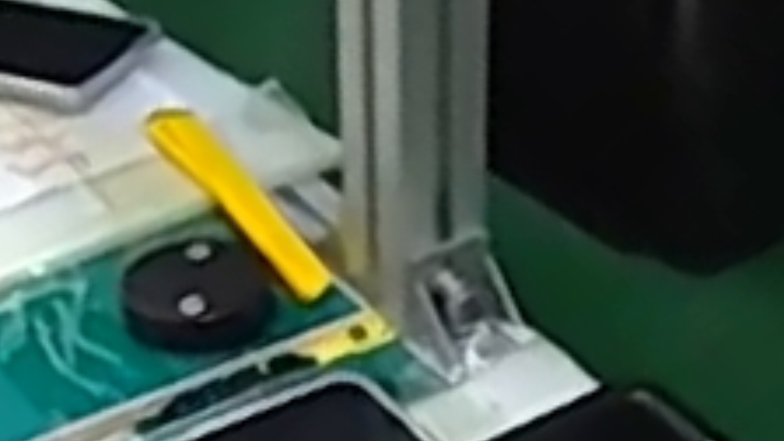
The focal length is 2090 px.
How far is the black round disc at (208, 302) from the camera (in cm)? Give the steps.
Endpoints: (119, 298), (278, 298)
Actual span ≈ 6.3 cm
Span in pixels = 278 − 119 = 159 px
Distance = focal length × actual span / span in pixels = 2090 × 6.3 / 159 = 82.8 cm
